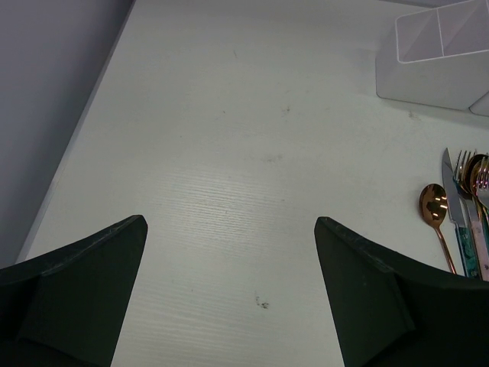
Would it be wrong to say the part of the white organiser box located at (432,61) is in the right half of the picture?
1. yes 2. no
2
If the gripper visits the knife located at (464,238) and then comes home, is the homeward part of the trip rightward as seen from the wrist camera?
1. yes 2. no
2
